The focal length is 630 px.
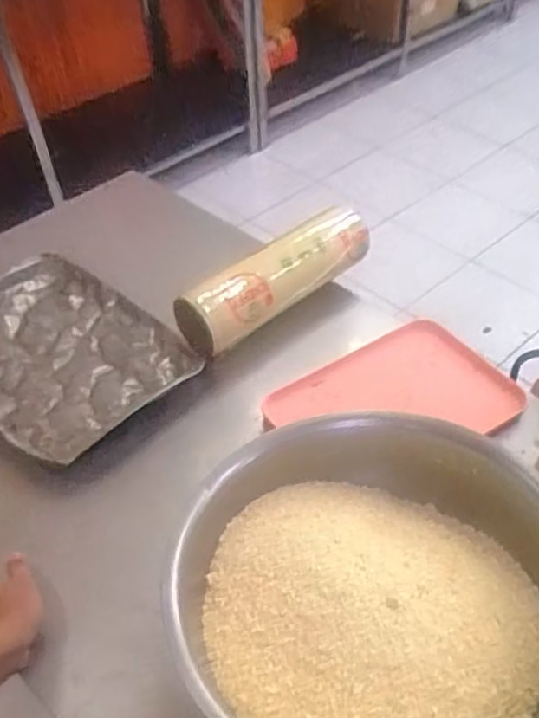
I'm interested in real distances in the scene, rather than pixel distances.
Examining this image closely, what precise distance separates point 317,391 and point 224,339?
15.1 cm

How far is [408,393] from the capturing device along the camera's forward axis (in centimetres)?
89.9

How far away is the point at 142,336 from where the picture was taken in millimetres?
968

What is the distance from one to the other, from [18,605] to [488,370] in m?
0.67

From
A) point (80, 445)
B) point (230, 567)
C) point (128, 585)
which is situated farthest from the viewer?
point (80, 445)

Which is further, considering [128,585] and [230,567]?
[128,585]

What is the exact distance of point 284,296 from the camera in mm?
972

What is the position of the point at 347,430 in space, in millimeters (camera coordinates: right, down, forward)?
(82, 81, 671)

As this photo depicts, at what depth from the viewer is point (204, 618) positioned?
22.80 inches

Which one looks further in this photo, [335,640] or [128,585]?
[128,585]

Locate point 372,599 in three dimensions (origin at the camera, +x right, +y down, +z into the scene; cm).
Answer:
(9.3, 22.0, 54.0)

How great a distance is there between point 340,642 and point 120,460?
0.40m

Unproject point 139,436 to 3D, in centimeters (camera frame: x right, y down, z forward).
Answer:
(-17.0, 10.9, 83.3)

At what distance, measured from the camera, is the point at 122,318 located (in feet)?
3.33

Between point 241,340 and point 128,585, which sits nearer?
point 128,585

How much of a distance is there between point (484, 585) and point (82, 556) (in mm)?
447

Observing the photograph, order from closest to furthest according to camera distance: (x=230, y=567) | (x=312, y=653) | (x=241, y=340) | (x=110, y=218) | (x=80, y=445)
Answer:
(x=312, y=653) < (x=230, y=567) < (x=80, y=445) < (x=241, y=340) < (x=110, y=218)

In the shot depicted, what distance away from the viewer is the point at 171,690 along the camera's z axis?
0.58 metres

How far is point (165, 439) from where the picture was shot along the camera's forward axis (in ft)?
2.72

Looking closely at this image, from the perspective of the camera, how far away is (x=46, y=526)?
0.75 metres

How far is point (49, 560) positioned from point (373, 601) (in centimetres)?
38.9

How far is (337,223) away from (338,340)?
186 mm

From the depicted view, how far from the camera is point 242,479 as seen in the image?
64.0cm
